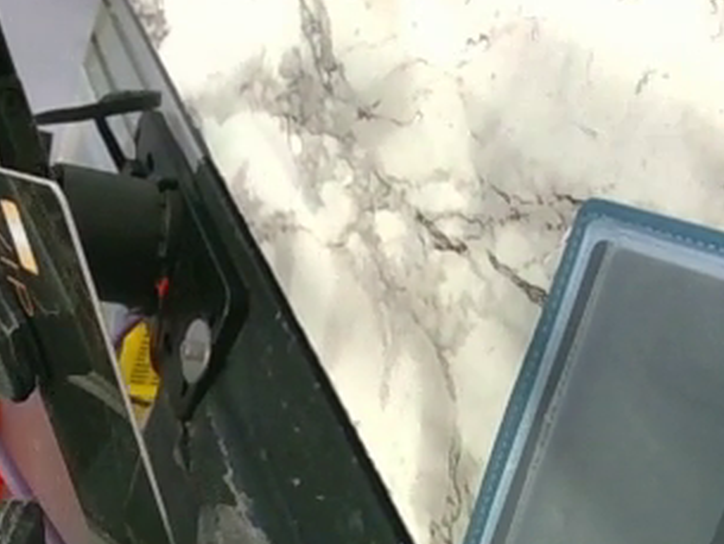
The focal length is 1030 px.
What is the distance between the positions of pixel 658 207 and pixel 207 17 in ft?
1.103

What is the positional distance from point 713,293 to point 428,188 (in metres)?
0.124

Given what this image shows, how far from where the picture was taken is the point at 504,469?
0.826 feet

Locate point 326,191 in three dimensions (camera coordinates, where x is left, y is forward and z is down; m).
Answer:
(0.014, 0.378, -0.028)

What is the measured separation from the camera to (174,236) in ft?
1.575

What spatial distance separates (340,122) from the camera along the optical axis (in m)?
0.377

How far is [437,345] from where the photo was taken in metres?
0.300

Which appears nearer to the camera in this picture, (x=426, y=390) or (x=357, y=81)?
(x=426, y=390)

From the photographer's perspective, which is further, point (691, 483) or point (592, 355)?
point (592, 355)

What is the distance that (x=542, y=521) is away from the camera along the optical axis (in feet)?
0.766

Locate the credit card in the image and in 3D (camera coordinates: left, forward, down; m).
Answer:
[77, 350], at (0.046, 0.164, 0.013)

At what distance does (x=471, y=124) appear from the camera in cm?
30.6

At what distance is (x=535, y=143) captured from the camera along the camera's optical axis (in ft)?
0.915

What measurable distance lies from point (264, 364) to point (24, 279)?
9.35 inches

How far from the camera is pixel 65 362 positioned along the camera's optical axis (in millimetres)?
165

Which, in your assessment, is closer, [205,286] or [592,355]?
[592,355]

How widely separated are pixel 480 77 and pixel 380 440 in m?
0.108

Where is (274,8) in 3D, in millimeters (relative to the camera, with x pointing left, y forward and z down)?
(39, 449, -110)
